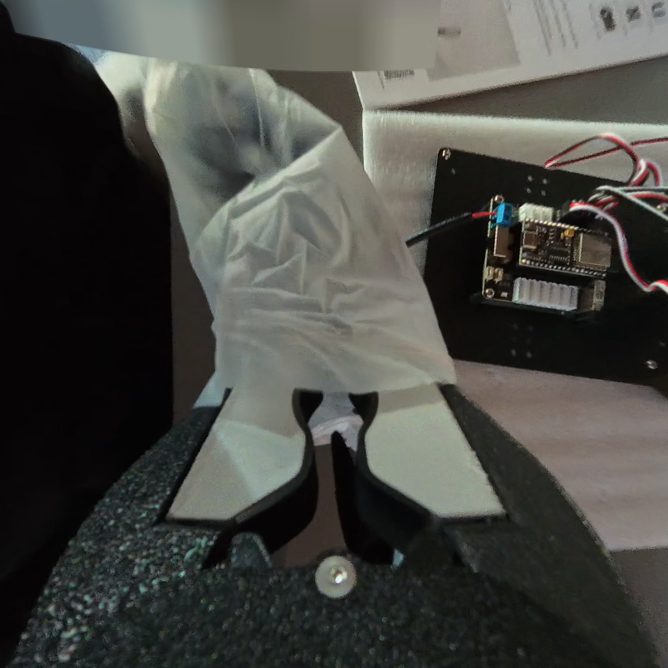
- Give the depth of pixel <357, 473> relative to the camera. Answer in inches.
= 2.9
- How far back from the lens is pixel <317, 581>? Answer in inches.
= 1.9
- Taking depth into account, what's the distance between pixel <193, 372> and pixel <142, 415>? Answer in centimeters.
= 10.2
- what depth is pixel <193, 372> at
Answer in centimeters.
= 20.9
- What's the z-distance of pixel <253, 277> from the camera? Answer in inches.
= 4.3
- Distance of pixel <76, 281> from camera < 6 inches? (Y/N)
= N.
